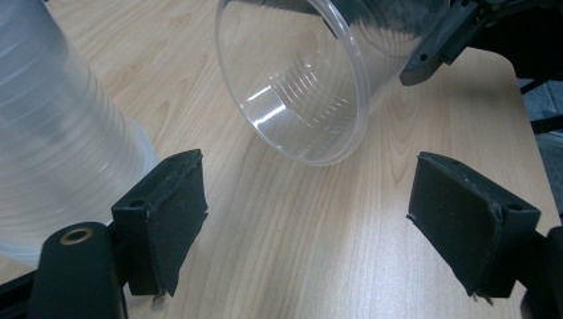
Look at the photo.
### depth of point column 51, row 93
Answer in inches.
3.2 inches

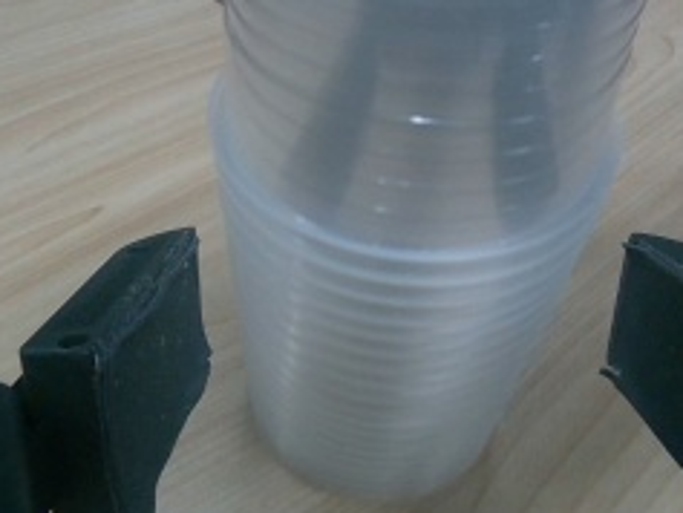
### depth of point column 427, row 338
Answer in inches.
4.2 inches

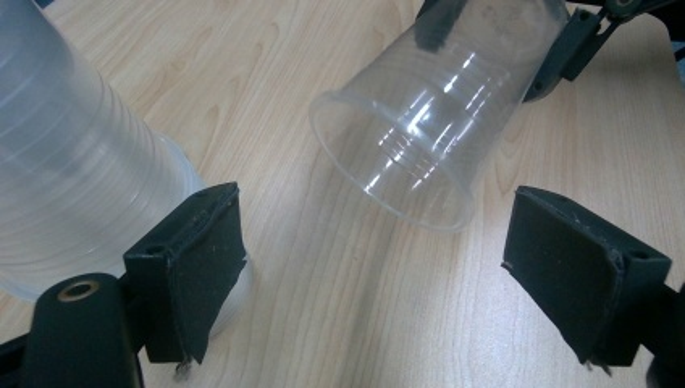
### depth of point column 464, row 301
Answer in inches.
7.6 inches

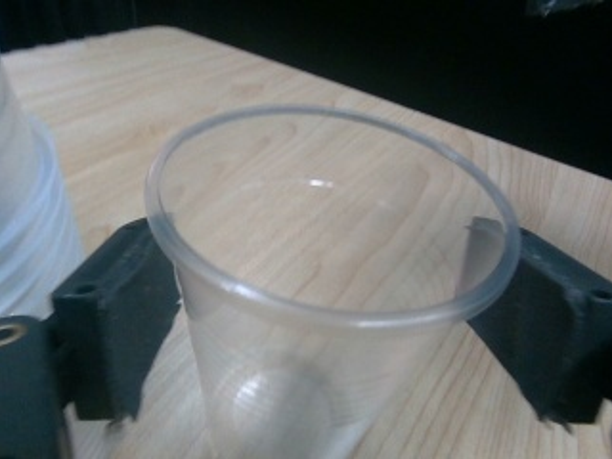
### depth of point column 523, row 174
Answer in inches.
12.2 inches

